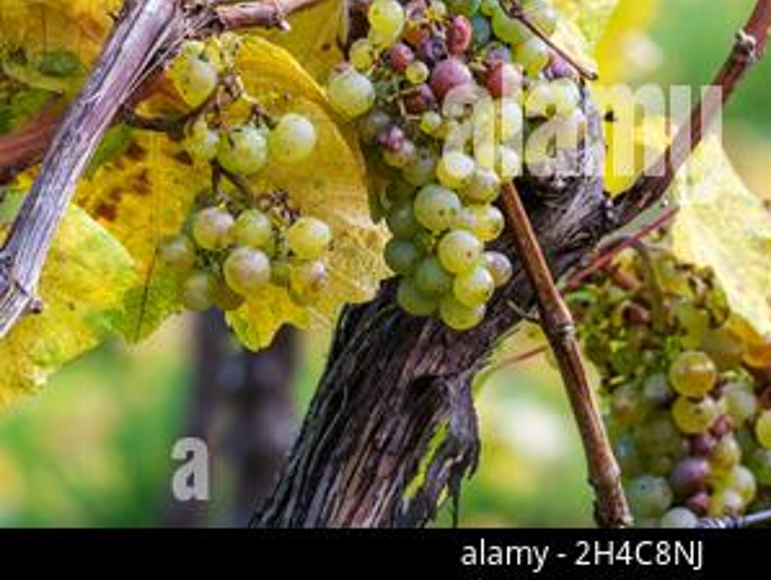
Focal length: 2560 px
The real width of the grape stem located at (570, 366) is roughly 9 mm.
From the look of it, the grape leaf located at (736, 242) is 1022 mm from the camera.
Of the grape bunch located at (454, 135) and the grape cluster located at (702, 402), the one in front from the camera's view is the grape bunch.
